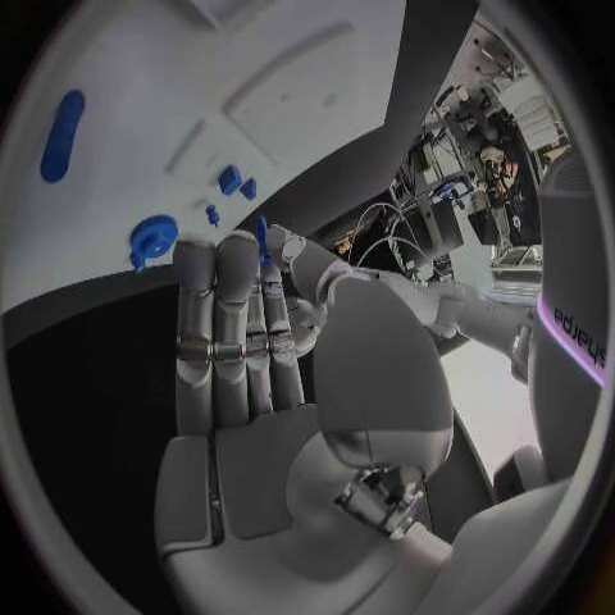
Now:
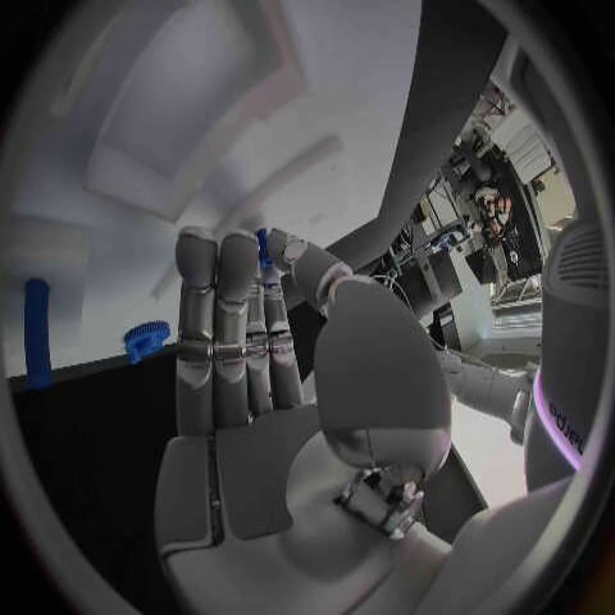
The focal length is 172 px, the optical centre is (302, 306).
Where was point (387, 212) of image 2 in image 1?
[391, 124]
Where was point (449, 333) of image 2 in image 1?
hidden
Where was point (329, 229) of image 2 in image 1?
[337, 125]
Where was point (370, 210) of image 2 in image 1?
[375, 114]
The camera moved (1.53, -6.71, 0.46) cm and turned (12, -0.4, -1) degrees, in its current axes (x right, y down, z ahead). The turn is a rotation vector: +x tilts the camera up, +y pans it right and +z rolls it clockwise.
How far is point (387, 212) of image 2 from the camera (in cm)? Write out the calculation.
Match in image 1: (391, 124)
Lens distortion: too large to triangulate
Depth by eye: about 22.9 cm
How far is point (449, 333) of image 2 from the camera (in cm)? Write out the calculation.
Match in image 1: hidden, so can't triangulate
Depth by eye: about 268.4 cm
